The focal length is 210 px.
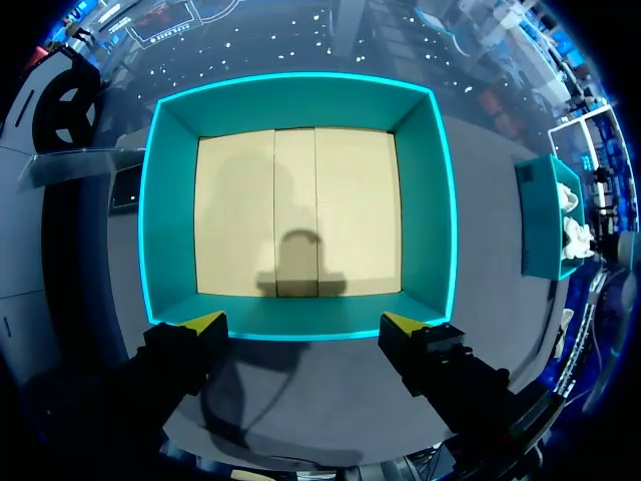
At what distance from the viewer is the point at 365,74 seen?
0.33 m

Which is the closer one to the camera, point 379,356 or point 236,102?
point 236,102

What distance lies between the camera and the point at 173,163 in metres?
0.25

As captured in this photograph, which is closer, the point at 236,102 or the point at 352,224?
the point at 236,102

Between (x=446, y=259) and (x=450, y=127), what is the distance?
327mm

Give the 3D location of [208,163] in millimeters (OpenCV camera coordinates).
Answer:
(-183, -133, 323)

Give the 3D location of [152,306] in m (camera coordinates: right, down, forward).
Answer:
(-0.199, 0.082, 0.198)

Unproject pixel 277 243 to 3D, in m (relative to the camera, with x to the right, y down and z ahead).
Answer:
(-0.055, 0.005, 0.331)

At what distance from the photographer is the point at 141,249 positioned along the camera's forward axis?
7.58 inches

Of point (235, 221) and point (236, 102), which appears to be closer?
point (236, 102)

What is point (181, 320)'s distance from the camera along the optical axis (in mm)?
205

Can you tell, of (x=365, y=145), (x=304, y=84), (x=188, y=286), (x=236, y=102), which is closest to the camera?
(x=304, y=84)

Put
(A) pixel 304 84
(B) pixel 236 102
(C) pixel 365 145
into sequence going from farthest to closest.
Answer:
(C) pixel 365 145 → (B) pixel 236 102 → (A) pixel 304 84

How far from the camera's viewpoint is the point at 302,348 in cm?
33.9

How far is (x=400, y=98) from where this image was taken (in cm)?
22.6

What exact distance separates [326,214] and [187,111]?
0.27 meters

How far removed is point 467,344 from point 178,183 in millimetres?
661

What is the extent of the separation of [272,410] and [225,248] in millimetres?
356

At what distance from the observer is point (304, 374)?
340 millimetres

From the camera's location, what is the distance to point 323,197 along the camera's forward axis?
331 millimetres

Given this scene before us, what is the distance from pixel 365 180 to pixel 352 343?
0.922 ft

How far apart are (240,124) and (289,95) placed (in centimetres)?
10.7

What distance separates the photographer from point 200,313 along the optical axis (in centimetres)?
23.6
